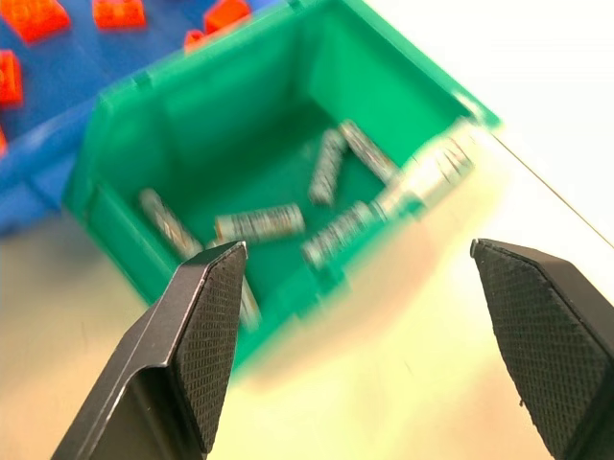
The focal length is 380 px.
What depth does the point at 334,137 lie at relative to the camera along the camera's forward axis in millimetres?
243

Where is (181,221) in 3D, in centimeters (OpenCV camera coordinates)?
(-6.7, -0.4, 21.3)

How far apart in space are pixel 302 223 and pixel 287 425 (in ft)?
0.350

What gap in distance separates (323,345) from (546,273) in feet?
0.467

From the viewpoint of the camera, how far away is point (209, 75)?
0.184 m

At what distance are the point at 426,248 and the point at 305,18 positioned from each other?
0.149 m

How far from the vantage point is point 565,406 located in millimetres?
65

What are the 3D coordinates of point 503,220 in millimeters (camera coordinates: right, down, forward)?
(133, -6, 249)

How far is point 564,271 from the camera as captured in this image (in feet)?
0.235

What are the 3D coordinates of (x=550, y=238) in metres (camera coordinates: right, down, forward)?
(0.167, 0.006, 0.252)

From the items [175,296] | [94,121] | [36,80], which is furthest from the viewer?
[36,80]

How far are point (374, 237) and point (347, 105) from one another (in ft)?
0.373

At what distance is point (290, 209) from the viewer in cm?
22.4

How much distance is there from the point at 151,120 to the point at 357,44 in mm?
121

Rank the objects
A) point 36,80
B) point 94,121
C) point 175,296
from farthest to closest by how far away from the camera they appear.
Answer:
point 36,80 > point 94,121 > point 175,296

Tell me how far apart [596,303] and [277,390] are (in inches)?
6.07

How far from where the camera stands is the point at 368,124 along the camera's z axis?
24.1 cm

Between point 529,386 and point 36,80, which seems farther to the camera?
point 36,80

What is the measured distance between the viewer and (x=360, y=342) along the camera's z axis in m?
0.203

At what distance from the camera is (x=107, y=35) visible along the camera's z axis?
24.9 cm

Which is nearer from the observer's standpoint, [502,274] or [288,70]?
[502,274]

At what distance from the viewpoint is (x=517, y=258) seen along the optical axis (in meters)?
0.081
